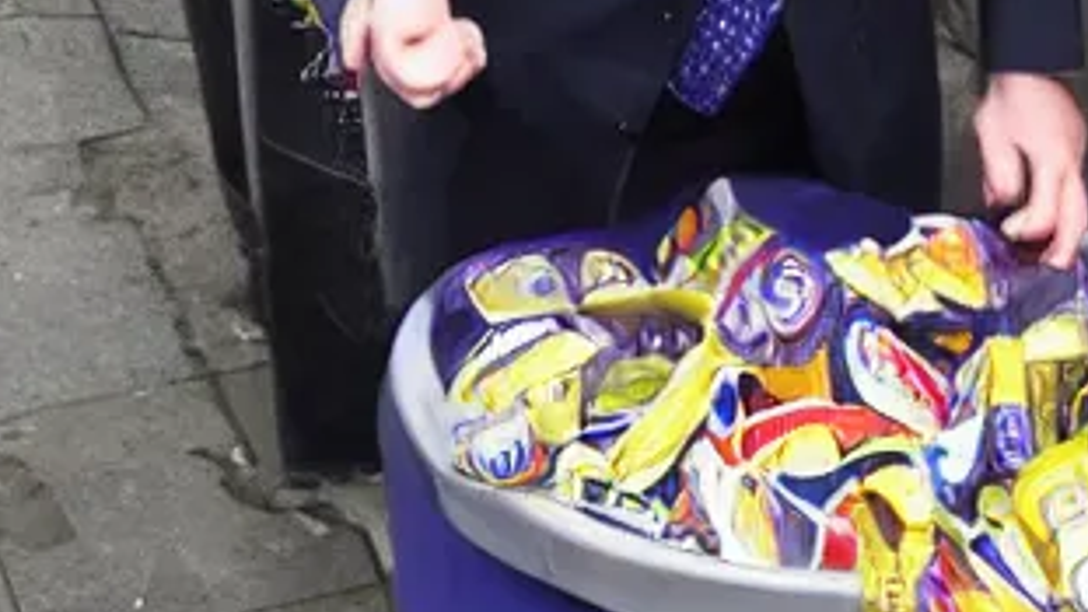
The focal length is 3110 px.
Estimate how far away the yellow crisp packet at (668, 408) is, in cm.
190.3
